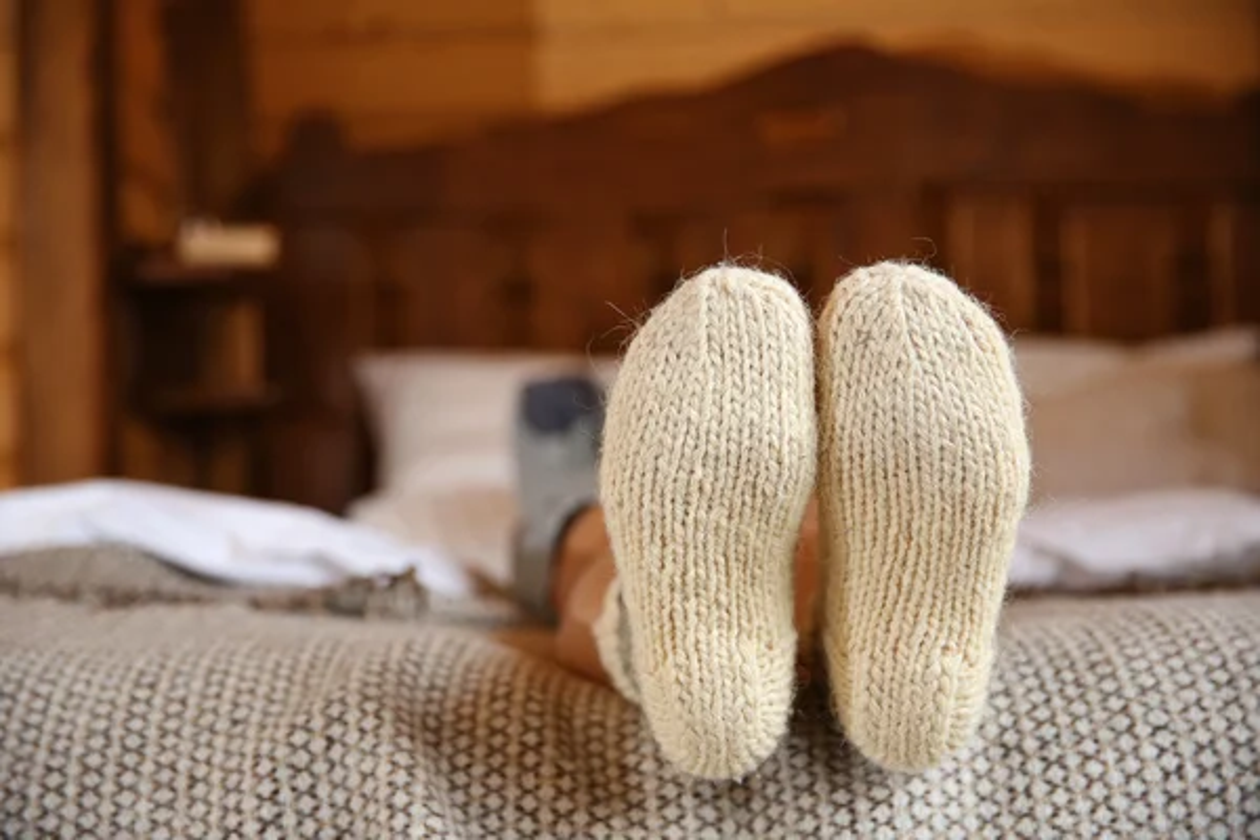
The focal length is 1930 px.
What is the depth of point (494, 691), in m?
1.001
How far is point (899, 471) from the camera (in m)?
0.920
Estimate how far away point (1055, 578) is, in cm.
120.9
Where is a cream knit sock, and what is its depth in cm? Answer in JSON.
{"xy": [710, 513], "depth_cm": 92.7}
